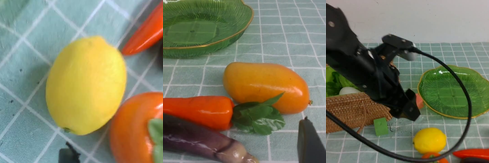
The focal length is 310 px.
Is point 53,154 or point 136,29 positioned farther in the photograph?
point 136,29

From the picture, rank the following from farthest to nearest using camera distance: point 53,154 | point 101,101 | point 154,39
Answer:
point 154,39, point 53,154, point 101,101

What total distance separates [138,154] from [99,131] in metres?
0.058

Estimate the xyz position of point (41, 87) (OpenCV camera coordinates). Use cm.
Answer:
(-3.7, 0.6, 29.4)

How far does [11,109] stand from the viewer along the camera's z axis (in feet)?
0.919

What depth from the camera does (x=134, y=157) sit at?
0.838 ft

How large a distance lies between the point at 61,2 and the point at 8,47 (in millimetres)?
74

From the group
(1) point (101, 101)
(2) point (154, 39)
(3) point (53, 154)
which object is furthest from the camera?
(2) point (154, 39)

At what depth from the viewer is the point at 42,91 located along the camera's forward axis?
0.960ft

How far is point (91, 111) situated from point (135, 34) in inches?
4.85

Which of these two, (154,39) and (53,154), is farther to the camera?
(154,39)

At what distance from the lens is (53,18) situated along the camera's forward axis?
0.317 metres

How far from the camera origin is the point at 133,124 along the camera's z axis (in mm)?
263

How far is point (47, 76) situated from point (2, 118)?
5.9 cm

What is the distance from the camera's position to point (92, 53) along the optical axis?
9.82 inches

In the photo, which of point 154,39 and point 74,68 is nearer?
point 74,68

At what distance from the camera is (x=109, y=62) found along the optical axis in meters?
0.249

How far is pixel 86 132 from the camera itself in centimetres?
25.7

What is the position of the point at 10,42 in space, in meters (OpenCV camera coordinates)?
(-0.069, -0.038, 0.296)

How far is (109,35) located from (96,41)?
0.079 m

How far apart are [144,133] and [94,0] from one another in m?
0.155

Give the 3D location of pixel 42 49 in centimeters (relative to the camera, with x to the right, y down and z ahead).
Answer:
(-3.8, -3.2, 30.6)

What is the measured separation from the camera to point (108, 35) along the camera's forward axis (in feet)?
1.097
